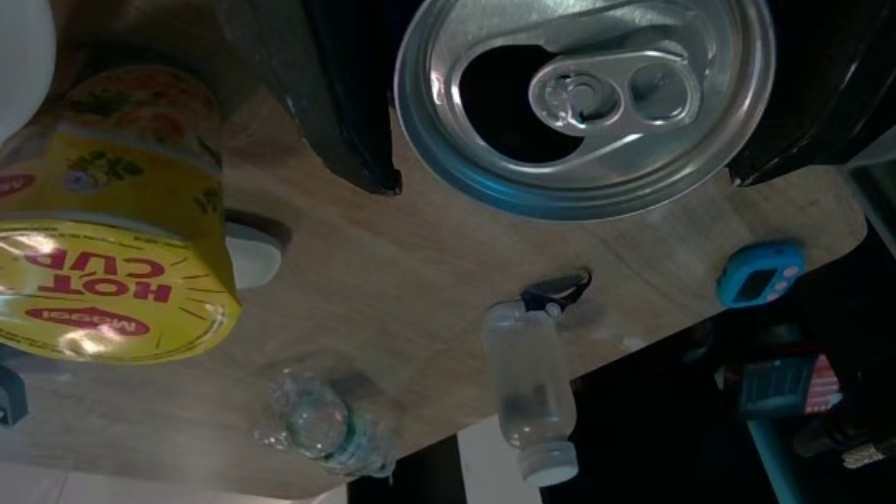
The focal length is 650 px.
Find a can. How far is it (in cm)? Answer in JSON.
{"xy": [116, 261], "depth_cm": 21.0}
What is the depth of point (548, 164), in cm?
9.4
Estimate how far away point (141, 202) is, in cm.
21.2
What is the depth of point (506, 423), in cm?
47.0
